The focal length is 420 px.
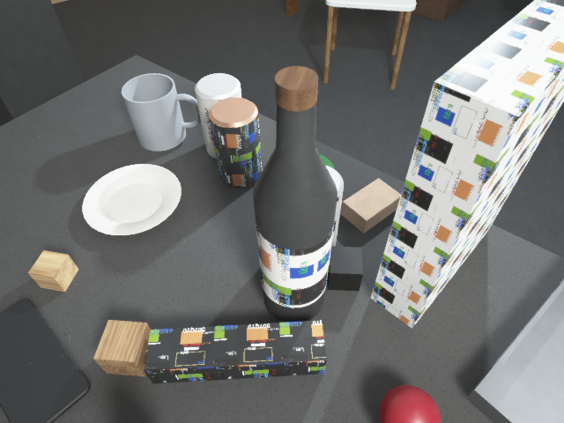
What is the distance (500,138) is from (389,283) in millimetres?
229

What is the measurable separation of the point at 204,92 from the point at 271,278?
0.990 feet

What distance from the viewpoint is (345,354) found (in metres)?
0.468

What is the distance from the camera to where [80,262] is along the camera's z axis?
55.5cm

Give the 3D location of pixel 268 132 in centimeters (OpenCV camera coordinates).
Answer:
(-2.4, -13.6, 72.4)

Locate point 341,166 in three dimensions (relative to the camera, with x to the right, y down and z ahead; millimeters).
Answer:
(95, -72, 666)

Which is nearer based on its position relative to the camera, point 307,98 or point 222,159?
point 307,98

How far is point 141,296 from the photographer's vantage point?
52.0 centimetres

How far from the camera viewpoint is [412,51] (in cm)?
262.4

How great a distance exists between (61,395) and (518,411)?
1.542 feet

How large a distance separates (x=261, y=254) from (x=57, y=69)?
6.807 ft

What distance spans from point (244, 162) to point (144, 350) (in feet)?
0.918

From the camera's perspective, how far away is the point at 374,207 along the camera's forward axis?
572 millimetres

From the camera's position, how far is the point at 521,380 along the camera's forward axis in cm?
44.4

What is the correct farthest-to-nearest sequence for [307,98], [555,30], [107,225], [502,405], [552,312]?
[107,225], [552,312], [502,405], [555,30], [307,98]

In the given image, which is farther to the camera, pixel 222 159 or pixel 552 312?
pixel 222 159

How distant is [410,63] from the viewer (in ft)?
8.303

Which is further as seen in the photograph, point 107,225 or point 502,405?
point 107,225

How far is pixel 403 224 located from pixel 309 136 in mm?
139

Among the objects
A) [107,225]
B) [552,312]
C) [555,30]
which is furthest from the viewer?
[107,225]

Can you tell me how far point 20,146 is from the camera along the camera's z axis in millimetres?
710

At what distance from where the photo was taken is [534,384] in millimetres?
441

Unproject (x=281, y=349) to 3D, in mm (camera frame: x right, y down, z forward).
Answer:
(0, 142, 432)
